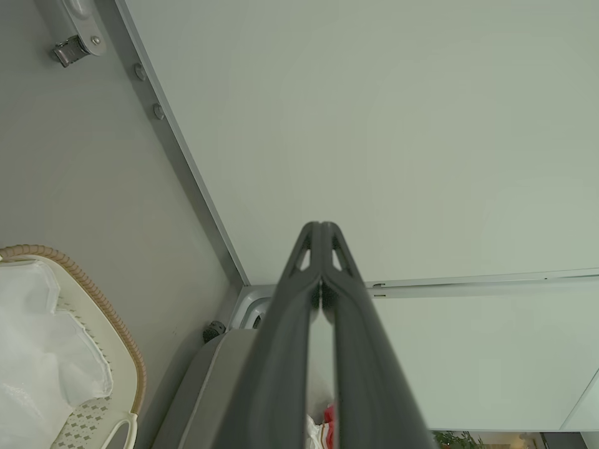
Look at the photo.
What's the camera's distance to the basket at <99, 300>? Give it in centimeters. Approximately 39.3 centimeters.
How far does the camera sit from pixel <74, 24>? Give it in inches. The camera is 18.4 inches from pixel <74, 24>.
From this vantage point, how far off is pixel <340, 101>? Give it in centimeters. Pixel <340, 101> sits about 59.7 centimeters away.
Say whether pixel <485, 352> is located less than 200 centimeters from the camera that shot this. Yes.
